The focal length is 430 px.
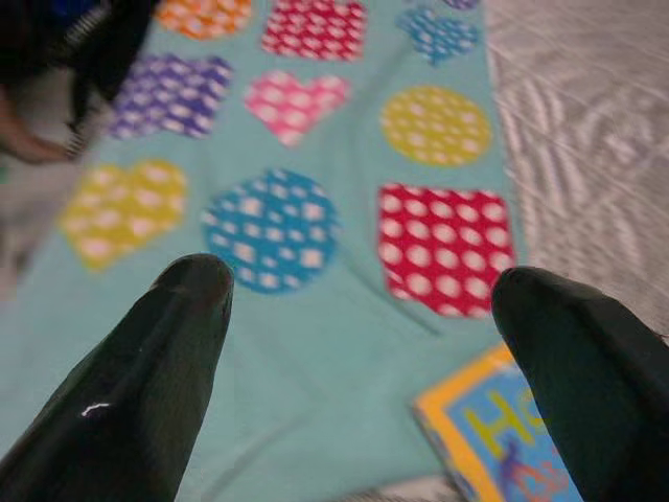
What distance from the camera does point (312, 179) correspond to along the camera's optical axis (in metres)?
0.460

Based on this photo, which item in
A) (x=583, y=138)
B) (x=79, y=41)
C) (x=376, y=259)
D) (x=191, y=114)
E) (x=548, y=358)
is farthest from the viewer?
(x=79, y=41)

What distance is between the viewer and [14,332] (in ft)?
1.135

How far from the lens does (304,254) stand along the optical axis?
1.357 feet

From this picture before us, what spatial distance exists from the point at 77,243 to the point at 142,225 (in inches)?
2.29

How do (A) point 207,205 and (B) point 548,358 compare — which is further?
(A) point 207,205

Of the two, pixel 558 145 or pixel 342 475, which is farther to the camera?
pixel 558 145

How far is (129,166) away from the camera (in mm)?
441

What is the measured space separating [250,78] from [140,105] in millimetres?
138

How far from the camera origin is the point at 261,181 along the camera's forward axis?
0.453m

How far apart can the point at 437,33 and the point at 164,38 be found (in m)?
0.393

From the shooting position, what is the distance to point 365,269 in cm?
41.1

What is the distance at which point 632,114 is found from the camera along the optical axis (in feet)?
1.927

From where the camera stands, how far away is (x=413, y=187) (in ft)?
1.551

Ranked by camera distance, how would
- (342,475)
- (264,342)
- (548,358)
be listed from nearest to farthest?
(548,358)
(342,475)
(264,342)

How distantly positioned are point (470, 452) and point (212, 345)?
0.303 meters

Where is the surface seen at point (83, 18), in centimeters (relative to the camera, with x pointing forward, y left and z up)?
(105.4, 63.6, 58.0)

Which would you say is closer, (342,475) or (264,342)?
(342,475)

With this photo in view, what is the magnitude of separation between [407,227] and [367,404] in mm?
186

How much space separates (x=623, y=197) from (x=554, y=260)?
0.149 metres

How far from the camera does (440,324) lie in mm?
387

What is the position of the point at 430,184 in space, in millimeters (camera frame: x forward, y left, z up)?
(478, -105, 74)

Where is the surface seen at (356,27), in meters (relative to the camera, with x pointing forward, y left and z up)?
(0.625, -0.029, 0.330)
